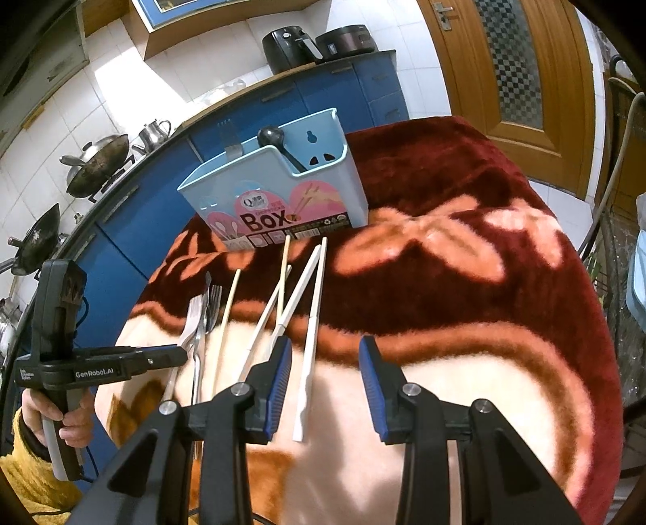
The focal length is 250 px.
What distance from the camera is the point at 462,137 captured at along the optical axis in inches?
10.76

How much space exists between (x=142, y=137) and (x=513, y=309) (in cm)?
128.6

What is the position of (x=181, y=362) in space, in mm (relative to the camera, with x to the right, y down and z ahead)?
(-137, 79, 201)

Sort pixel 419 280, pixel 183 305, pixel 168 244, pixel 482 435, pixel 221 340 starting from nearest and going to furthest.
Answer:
pixel 482 435 → pixel 419 280 → pixel 221 340 → pixel 183 305 → pixel 168 244

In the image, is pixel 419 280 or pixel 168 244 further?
pixel 168 244

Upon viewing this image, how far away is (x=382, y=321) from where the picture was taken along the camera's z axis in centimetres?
16.0

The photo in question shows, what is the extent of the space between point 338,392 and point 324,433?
0.027 metres

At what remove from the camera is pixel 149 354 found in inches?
6.88

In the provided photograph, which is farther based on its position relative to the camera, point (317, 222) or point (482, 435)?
point (317, 222)

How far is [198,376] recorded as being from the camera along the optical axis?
0.183 meters

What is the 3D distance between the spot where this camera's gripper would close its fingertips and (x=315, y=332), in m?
0.041

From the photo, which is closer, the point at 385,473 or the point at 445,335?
the point at 385,473

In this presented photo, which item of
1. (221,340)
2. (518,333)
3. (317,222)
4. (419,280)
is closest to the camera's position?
(518,333)

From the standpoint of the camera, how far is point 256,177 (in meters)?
0.206

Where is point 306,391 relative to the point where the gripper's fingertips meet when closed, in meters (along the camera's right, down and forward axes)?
(-0.012, 0.033, 0.015)

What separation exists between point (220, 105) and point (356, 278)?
75.7 cm

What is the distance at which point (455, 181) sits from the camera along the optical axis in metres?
0.233

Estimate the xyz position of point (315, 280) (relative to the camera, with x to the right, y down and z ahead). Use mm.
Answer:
(-7, 0, 207)

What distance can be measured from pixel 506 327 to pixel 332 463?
0.131 meters

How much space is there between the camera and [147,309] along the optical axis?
0.305m

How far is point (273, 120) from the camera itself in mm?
750

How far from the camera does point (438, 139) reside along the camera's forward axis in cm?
29.7

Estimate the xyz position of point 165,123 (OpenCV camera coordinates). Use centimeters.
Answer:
(-71.0, -70.1, 77.1)

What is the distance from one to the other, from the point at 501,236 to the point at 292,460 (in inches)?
8.76

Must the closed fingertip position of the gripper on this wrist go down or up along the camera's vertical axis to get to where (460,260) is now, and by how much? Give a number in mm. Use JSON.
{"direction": "up", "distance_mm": 52}

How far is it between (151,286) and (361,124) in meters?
1.134

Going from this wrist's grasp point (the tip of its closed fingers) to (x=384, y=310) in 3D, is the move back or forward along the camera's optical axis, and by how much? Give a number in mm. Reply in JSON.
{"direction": "forward", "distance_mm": 35}
